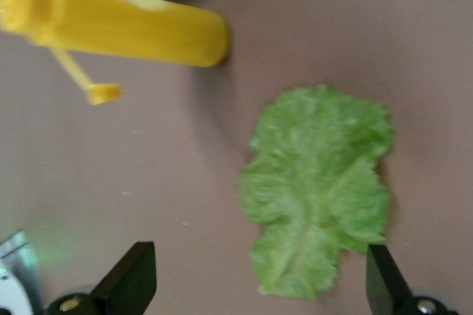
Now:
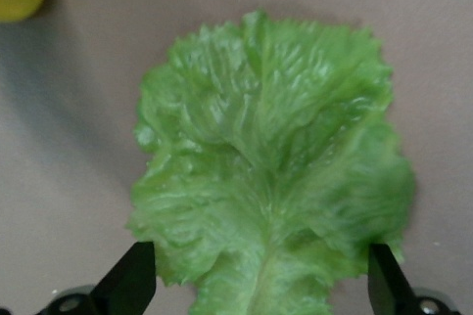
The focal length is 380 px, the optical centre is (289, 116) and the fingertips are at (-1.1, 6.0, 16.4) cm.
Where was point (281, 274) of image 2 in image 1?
[312, 240]
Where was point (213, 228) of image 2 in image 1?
[279, 197]
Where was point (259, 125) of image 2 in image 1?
[314, 147]
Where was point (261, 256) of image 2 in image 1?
[302, 224]
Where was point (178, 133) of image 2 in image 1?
[272, 144]
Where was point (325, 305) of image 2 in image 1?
[333, 267]
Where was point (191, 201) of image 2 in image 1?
[270, 181]
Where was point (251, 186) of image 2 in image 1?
[304, 181]
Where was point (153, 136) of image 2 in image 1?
[258, 143]
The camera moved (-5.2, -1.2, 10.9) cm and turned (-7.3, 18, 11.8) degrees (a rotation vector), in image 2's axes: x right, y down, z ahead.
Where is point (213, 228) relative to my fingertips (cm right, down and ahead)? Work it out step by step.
In image 1: (279, 197)
Lens distortion: small
Without the rotation = (279, 197) rotated by (7.3, -18, -11.8) degrees = (169, 163)
Disparity in y = 163 - 228 = -65 px
Pixels from centre = 163 - 116 = 47 px
Depth = (focal length * move down - pixels from centre * move ahead) / disparity = (380 * (-1.2) - 47 * 10.9) / (-65) = (-456 - 512.3) / (-65) = -968.3 / (-65) = 14.9 cm
Right of the camera = (x - centre x) * depth / focal length = (213 - 289) * 14.9 / 380 = -3.0 cm
Down from the camera = (y - centre y) * depth / focal length = (228 - 116) * 14.9 / 380 = 4.4 cm
From the fingertips = (right, down, depth) - fingertips = (-3.0, 4.4, 14.9) - (-1.1, 6.0, 16.4) = (-1.9, -1.6, -1.5) cm
If I closed now, would that point be between the fingertips? maybe
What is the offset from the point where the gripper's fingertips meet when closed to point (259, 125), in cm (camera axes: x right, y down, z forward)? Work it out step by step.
In image 1: (314, 147)
Lens distortion: small
Without the rotation = (314, 147) rotated by (7.3, -18, -11.8) degrees = (194, 105)
Disparity in x = 194 - 259 = -65 px
Pixels from centre = 194 - 289 = -95 px
Depth = (focal length * move right - pixels from centre * move ahead) / disparity = (380 * (-5.2) - (-95) * 10.9) / (-65) = (-1976 - (-1035.5)) / (-65) = -940.5 / (-65) = 14.5 cm
Right of the camera = (x - centre x) * depth / focal length = (259 - 289) * 14.5 / 380 = -1.1 cm
Down from the camera = (y - centre y) * depth / focal length = (125 - 116) * 14.5 / 380 = 0.3 cm
From the fingertips = (right, down, depth) - fingertips = (-1.1, 0.3, 14.5) - (-1.1, 6.0, 16.4) = (0.0, -5.7, -1.9) cm
If I closed now, would that point be between the fingertips? no
